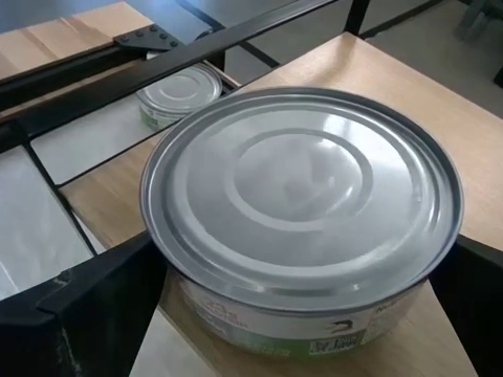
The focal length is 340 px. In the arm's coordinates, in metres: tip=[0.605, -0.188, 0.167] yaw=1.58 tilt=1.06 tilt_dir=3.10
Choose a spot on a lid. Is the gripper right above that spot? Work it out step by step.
Lid: at (302, 204)
Going straight down, the gripper lands at: (303, 245)
Error right in the image ≈ -0.003 m
Error up in the image ≈ 0.002 m
Image right, in the arm's axes = (cos(yaw), sin(yaw)) = (cos(1.58), sin(1.58)) = (-0.009, 1.000)
Image up, in the arm's axes = (-sin(yaw), cos(yaw)) = (-1.000, -0.009)
Move = error right * image right + error up * image up = -0.003 * (-0.009, 1.000) + 0.002 * (-1.000, -0.009) = (-0.002, -0.003) m
New position = tip + move = (0.605, -0.188) + (-0.002, -0.003) = (0.603, -0.191) m
Distance to move = sqrt((-0.002)^2 + (-0.003)^2) = 0.004 m
Lined up (within 0.02 m)? 0.004 < 0.02, so yes
